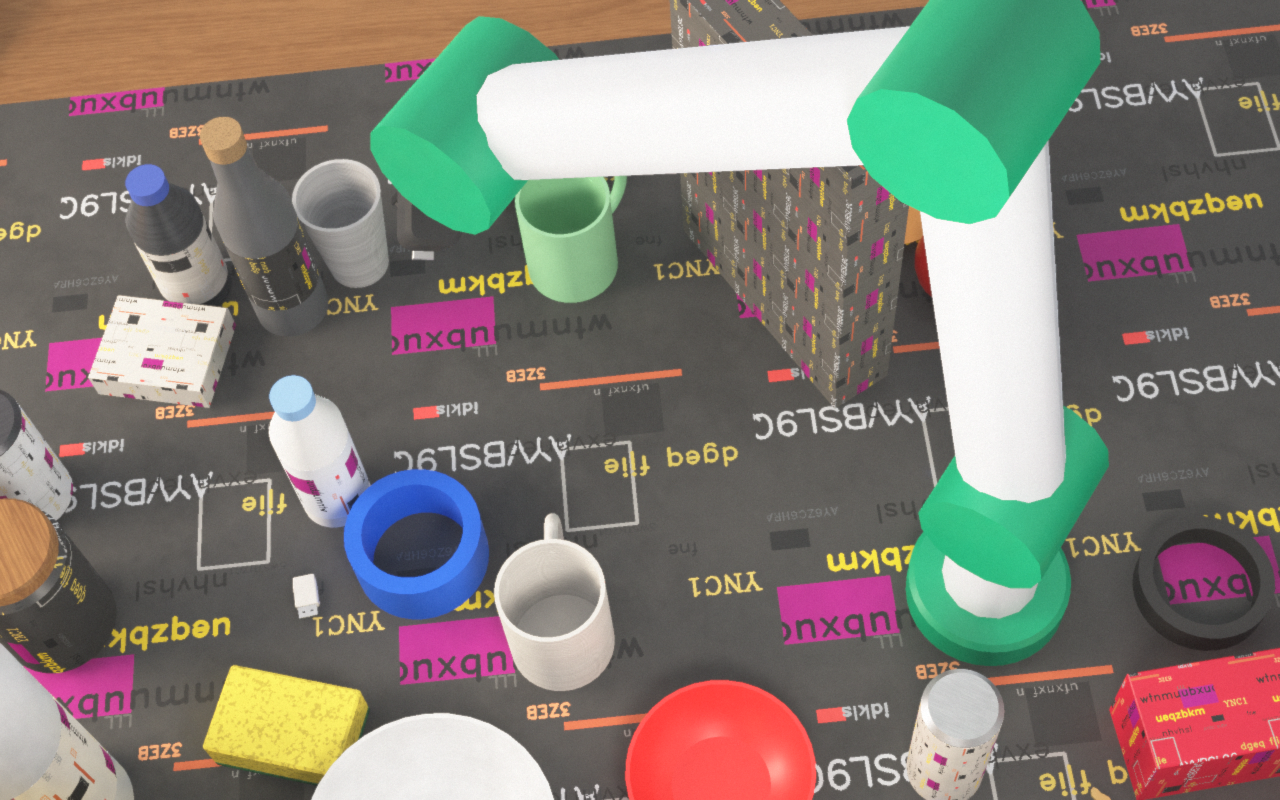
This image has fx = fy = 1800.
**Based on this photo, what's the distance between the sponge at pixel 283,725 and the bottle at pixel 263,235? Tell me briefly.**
The distance from the sponge at pixel 283,725 to the bottle at pixel 263,235 is 36cm.

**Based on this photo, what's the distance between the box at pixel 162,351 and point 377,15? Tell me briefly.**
The distance from the box at pixel 162,351 to point 377,15 is 114cm.

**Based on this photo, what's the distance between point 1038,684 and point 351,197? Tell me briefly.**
The distance from point 1038,684 to point 351,197 is 67cm.

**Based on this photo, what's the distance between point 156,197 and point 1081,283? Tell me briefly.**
The distance from point 156,197 to point 1081,283 is 73cm.

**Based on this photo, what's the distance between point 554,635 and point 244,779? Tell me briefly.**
The distance from point 554,635 to point 244,779 is 24cm.

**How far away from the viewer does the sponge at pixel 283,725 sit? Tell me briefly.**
The camera sees the sponge at pixel 283,725 at a depth of 127cm.

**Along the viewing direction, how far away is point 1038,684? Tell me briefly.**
The estimated depth of point 1038,684 from the camera is 129cm.

